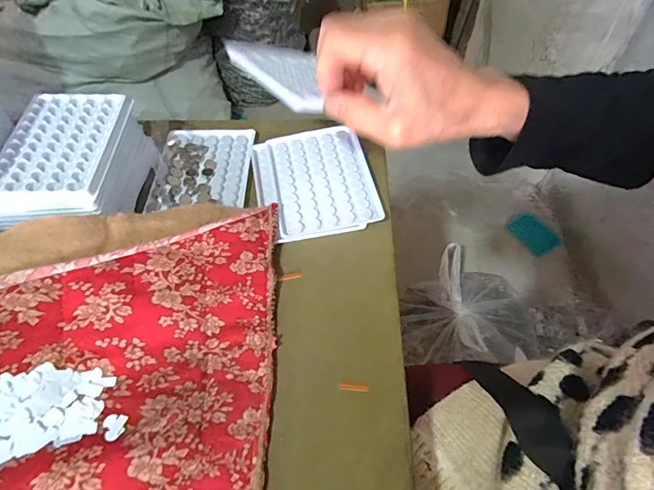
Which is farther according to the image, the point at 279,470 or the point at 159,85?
the point at 159,85

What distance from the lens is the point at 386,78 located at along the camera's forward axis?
0.253 meters

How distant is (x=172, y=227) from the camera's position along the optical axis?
0.350m

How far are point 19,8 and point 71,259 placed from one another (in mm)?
1331

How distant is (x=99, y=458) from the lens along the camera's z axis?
27.0cm

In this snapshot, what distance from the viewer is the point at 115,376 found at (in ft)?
1.007

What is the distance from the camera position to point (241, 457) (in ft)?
0.896

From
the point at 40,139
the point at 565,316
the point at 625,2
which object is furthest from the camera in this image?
the point at 565,316

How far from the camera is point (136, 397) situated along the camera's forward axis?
29.9cm

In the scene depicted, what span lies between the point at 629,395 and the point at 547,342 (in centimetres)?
86.9

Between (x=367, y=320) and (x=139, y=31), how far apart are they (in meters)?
1.266

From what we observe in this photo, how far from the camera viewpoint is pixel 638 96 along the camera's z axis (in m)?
0.307

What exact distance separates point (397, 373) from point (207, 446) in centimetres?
14.0

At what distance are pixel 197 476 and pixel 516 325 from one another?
0.844 m

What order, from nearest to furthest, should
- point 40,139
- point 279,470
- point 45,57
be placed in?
point 279,470
point 40,139
point 45,57

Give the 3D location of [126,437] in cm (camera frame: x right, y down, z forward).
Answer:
(-13.3, 12.8, 28.0)

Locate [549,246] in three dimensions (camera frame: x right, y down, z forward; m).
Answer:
(0.657, 0.005, 1.244)

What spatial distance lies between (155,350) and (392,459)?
0.186 m

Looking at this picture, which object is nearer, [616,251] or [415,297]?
[415,297]

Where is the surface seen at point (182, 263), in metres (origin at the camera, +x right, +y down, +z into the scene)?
(-0.117, 0.015, 0.340)

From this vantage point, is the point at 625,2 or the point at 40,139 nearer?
the point at 40,139

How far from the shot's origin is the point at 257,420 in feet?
0.943

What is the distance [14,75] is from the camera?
1426 millimetres
